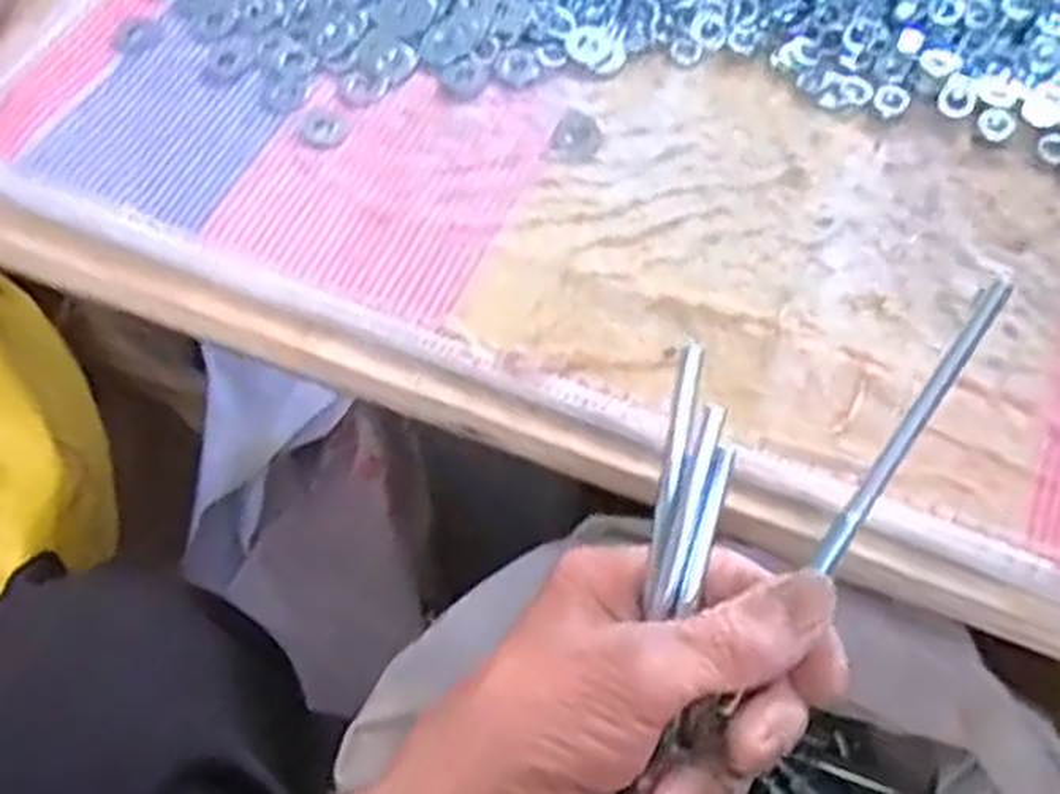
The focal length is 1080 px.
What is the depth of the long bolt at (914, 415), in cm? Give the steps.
Edges: (1005, 276), (817, 570)
Physical size ≈ 9.8 cm
Apparent size = √((1005 - 817)² + (570 - 276)²) = 349 px
Distance from the camera = focal length · physical size / apparent size = 1080 · 9.8 / 349 = 30.3 cm
